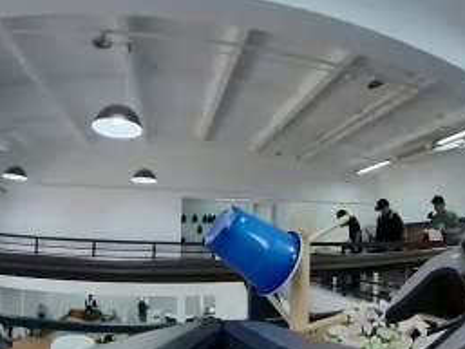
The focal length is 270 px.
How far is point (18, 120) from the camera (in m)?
4.894
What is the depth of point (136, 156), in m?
6.556
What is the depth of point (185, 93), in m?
4.759
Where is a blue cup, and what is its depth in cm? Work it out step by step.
Position in the image: (261, 252)
Edges: (210, 229), (294, 271)
Apparent size = sqrt((294 - 210)^2 + (271 - 229)^2) = 94 px
Physical size ≈ 8.6 cm
Distance = focal length * physical size / apparent size = 270 * 8.6 / 94 = 24.7 cm
